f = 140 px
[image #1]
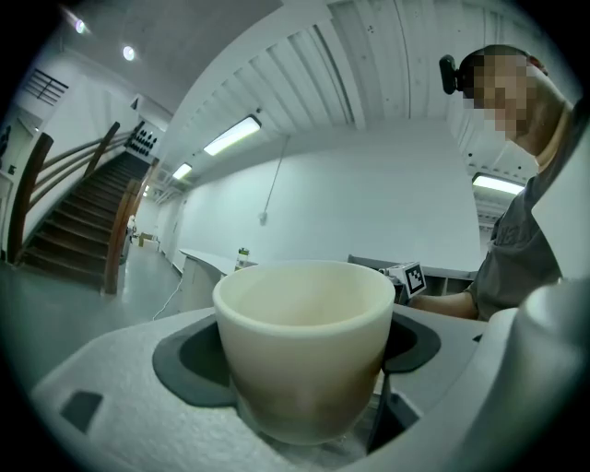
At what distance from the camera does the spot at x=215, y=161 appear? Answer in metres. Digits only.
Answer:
2.64
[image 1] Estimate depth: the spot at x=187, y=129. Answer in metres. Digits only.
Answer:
1.71
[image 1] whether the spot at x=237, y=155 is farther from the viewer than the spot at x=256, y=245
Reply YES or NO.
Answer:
YES.
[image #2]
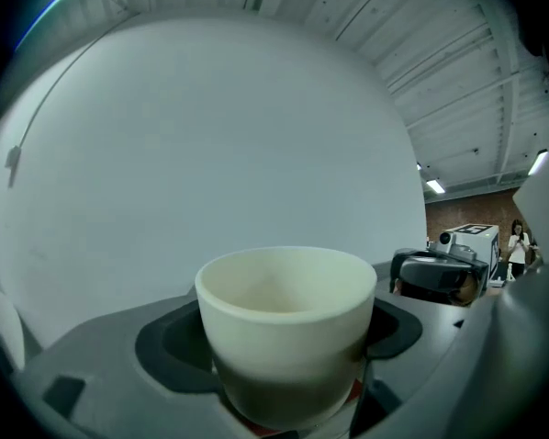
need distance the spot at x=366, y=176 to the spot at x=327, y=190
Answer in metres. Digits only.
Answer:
0.19
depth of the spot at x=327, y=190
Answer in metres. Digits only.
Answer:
0.35
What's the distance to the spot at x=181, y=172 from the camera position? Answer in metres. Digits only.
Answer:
0.25
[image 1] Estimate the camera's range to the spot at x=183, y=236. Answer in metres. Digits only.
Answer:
2.70
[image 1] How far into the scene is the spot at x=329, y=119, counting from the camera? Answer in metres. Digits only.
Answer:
1.37
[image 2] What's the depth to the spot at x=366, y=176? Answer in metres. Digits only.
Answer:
0.40
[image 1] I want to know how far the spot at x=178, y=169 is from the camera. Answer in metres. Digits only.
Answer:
2.44
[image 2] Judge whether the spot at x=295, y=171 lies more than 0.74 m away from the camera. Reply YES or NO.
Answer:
NO.
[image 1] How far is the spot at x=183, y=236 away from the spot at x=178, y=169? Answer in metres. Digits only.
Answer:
1.58
